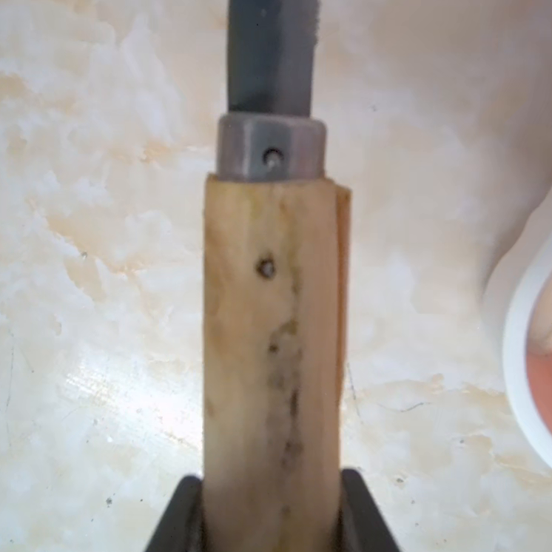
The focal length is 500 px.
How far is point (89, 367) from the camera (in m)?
0.27
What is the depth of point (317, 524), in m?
0.07
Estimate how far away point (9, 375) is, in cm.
27.0
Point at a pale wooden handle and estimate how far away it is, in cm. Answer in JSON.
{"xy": [273, 297], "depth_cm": 6.7}
